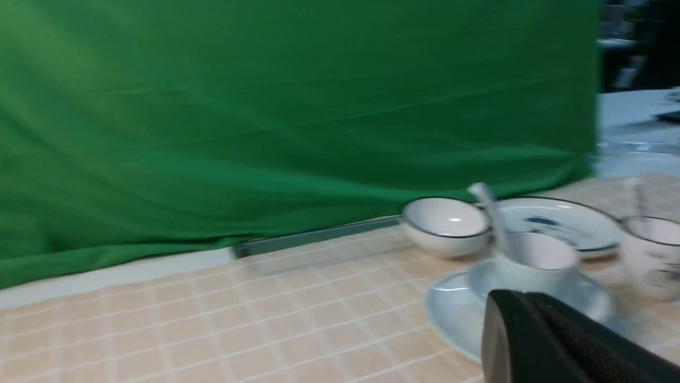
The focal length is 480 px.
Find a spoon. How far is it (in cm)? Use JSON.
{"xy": [480, 190], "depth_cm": 48.2}
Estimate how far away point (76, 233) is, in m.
0.58
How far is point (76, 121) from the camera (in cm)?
54.1
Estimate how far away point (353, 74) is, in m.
0.65
